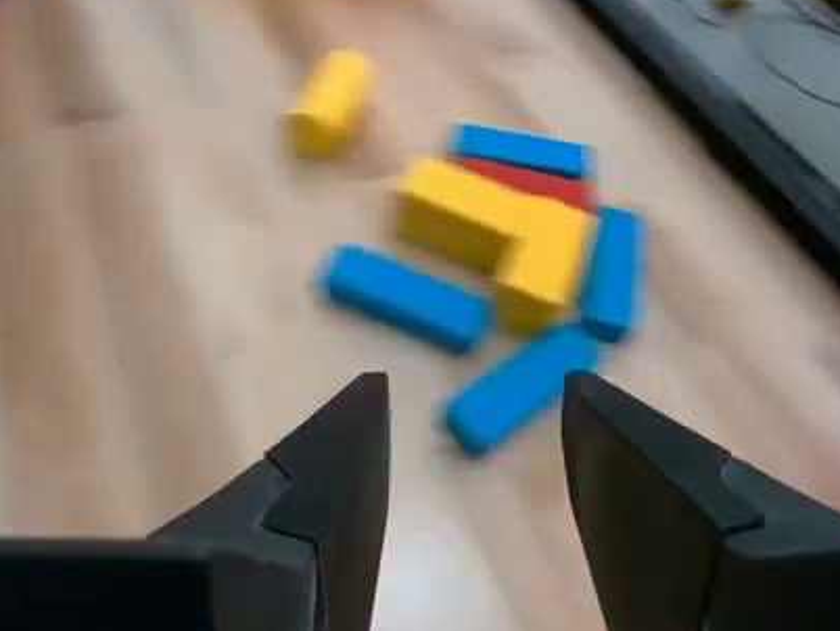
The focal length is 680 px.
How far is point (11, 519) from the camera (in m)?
0.241
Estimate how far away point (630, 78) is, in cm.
45.4
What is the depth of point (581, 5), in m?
0.500
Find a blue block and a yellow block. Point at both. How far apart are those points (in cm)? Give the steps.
Blue block: pixel (496, 406), depth ≈ 27.7 cm
Yellow block: pixel (335, 97), depth ≈ 35.9 cm
Offset in the image plane ≈ 16.7 cm
Depth offset = 35.9 - 27.7 = 8.2 cm
Distance = √(offset in the image plane² + depth offset²) = √(16.7² + 8.2²) = 18.6 cm
